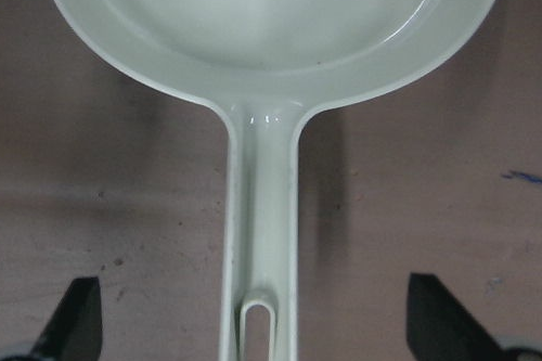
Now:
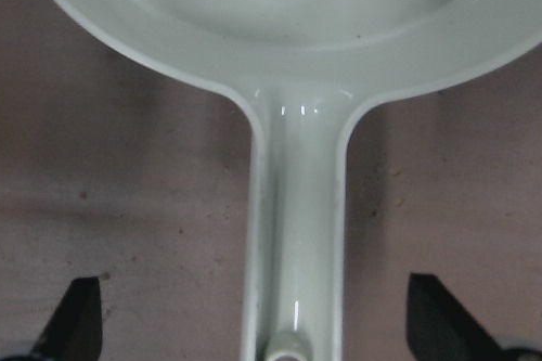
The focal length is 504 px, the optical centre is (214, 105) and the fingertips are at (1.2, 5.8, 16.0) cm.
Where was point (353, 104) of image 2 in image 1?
[302, 111]
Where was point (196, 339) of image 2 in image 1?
[194, 316]
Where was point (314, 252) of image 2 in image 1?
[277, 225]
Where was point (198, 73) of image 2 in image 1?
[189, 91]
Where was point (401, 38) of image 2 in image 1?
[350, 63]
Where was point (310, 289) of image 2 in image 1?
[275, 255]
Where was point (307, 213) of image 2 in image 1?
[272, 196]
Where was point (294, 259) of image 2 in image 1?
[262, 232]
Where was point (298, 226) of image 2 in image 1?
[266, 207]
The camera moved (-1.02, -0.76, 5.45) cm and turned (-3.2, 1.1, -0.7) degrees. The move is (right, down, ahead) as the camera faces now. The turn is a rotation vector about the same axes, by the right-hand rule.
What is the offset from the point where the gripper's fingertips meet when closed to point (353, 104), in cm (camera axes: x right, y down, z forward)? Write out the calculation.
Match in image 1: (302, 111)
Lens distortion: small
With the camera's turn undone = (302, 111) rotated by (3.2, -1.1, 0.7) degrees = (292, 84)
Parallax in x = 292 − 353 = -61 px
Pixels from centre = 292 − 214 = 78 px
Depth = (focal length × move right − pixels from centre × move ahead) / parallax = (504 × (-1.02) − 78 × 5.45) / (-61) = (-514.08 − 425.1) / (-61) = -939.18 / (-61) = 15.4 cm
Right of the camera = (x − centre x) × depth / focal length = (353 − 214) × 15.4 / 504 = 4.2 cm
Down from the camera = (y − centre y) × depth / focal length = (104 − 105) × 15.4 / 504 = 0.0 cm
From the fingertips = (right, down, depth) − fingertips = (4.2, 0.0, 15.4) − (1.2, 5.8, 16.0) = (3.0, -5.8, -0.6) cm
Between the fingers? no
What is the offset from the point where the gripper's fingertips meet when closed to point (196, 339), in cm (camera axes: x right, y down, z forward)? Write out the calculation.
Match in image 1: (194, 316)
Lens distortion: small
With the camera's turn undone = (194, 316) rotated by (3.2, -1.1, 0.7) degrees = (182, 284)
Parallax in y = 284 − 339 = -55 px
Pixels from centre = 284 − 105 = 179 px
Depth = (focal length × move down − pixels from centre × move ahead) / parallax = (504 × (-0.76) − 179 × 5.45) / (-55) = (-383.04 − 975.55) / (-55) = -1358.59 / (-55) = 24.7 cm
Right of the camera = (x − centre x) × depth / focal length = (196 − 214) × 24.7 / 504 = -0.9 cm
Down from the camera = (y − centre y) × depth / focal length = (339 − 105) × 24.7 / 504 = 11.5 cm
From the fingertips = (right, down, depth) − fingertips = (-0.9, 11.5, 24.7) − (1.2, 5.8, 16.0) = (-2.1, 5.7, 8.7) cm
Between the fingers? no
